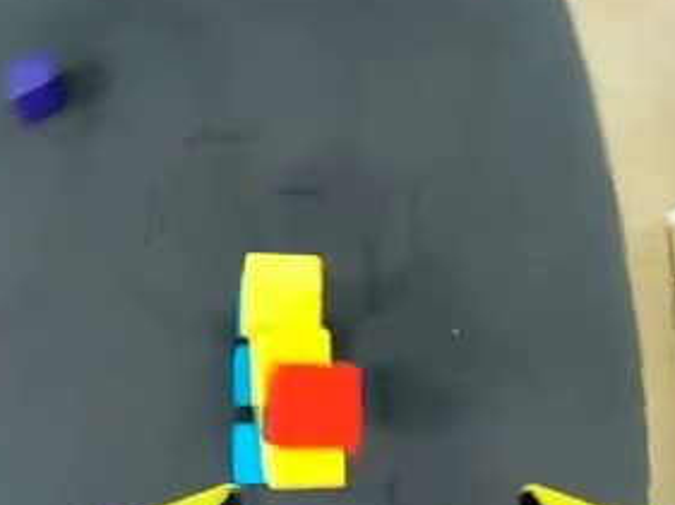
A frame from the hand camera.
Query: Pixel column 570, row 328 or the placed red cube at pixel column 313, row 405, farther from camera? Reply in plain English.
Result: Of pixel column 570, row 328 and the placed red cube at pixel column 313, row 405, the one sitting further away is pixel column 570, row 328.
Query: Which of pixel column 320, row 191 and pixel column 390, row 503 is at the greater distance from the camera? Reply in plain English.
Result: In terms of distance to the camera, between pixel column 320, row 191 and pixel column 390, row 503 the larger belongs to pixel column 320, row 191.
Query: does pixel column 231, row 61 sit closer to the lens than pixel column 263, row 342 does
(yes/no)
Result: No
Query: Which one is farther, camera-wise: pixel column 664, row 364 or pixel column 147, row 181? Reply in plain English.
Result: Of the two, pixel column 664, row 364 and pixel column 147, row 181, the farther is pixel column 664, row 364.
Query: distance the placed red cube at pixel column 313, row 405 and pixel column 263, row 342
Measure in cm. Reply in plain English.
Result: The distance from the placed red cube at pixel column 313, row 405 to pixel column 263, row 342 is 4.2 centimeters.
